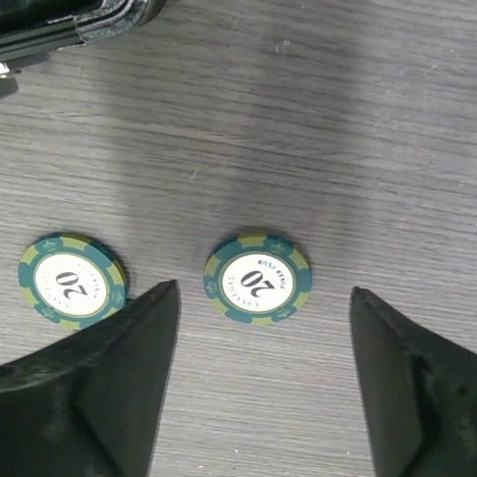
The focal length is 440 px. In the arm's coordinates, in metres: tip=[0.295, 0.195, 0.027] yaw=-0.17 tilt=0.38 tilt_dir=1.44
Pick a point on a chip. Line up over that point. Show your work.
Chip: pixel (257, 279)
Where the gripper would land: (263, 272)
Error right in the image: about -0.002 m
Error up in the image: about -0.003 m
Image right, in the arm's axes = (cos(yaw), sin(yaw)) = (cos(-0.17), sin(-0.17)) = (0.986, -0.169)
Image up, in the arm's axes = (-sin(yaw), cos(yaw)) = (0.169, 0.986)
Move = error right * image right + error up * image up = -0.002 * (0.986, -0.169) + (-0.003) * (0.169, 0.986) = (-0.002, -0.003) m
Goal = tip + move = (0.295, 0.195) + (-0.002, -0.003) = (0.293, 0.192) m
Distance to move = sqrt((-0.002)^2 + (-0.003)^2) = 0.004 m
Lined up before the move (within 0.02 m)? 0.004 < 0.02, so yes
